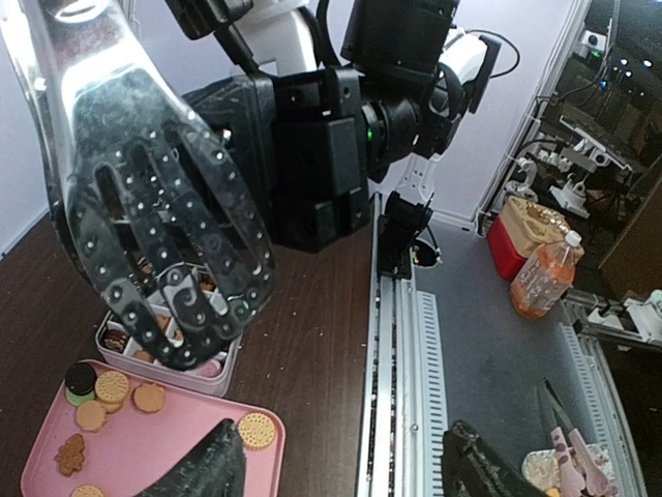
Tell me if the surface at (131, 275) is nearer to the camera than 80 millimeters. yes
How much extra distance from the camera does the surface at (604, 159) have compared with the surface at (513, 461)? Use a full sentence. Behind the surface at (513, 461), at a greater camera distance, sits the surface at (604, 159), by 267 millimeters.
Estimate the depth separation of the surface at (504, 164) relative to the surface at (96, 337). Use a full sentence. The difference in camera distance, the surface at (504, 164) minus the surface at (96, 337), is 422 millimeters.
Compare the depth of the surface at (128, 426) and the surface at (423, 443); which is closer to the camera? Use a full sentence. Between the surface at (128, 426) and the surface at (423, 443), the one closer to the camera is the surface at (128, 426).
